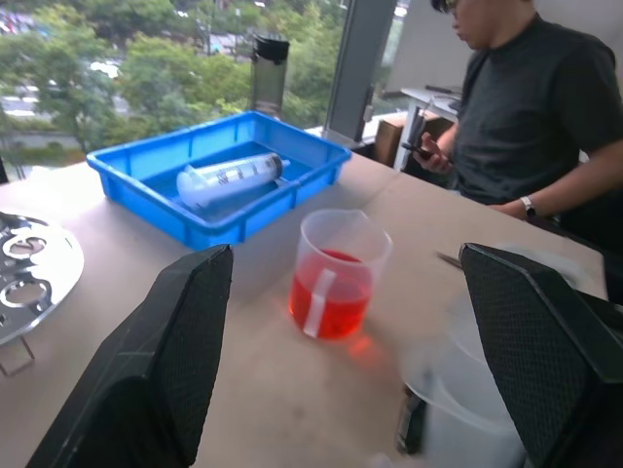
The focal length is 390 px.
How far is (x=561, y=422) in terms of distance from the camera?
6.3 cm

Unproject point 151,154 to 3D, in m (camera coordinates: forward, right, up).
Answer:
(0.527, -0.222, 0.113)

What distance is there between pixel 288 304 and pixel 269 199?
14.0 cm

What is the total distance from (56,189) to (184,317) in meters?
0.504

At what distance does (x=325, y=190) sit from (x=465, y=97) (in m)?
0.626

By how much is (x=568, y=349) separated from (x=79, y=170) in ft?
1.906

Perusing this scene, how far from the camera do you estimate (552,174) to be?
89.6 centimetres

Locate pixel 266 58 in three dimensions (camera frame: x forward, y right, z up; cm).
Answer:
(64.5, -7.8, 30.1)

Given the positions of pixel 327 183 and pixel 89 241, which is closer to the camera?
pixel 89 241

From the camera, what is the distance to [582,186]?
839 mm

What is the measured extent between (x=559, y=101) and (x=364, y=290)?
77.5 cm

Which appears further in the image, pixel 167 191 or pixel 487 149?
pixel 487 149

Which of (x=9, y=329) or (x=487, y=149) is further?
(x=487, y=149)

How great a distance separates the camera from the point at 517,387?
76mm

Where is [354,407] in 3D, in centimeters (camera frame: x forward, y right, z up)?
(32.0, 3.5, -14.3)

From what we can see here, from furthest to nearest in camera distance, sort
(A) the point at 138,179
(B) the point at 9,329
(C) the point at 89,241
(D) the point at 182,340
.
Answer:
(A) the point at 138,179, (C) the point at 89,241, (B) the point at 9,329, (D) the point at 182,340

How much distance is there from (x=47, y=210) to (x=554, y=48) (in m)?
1.012

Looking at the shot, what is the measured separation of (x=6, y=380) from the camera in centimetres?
27.1

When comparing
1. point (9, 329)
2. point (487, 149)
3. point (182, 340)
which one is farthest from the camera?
point (487, 149)

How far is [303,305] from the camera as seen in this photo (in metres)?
0.368

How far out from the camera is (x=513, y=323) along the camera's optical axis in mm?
77

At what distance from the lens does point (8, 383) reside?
27.0cm

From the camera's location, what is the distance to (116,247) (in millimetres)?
409
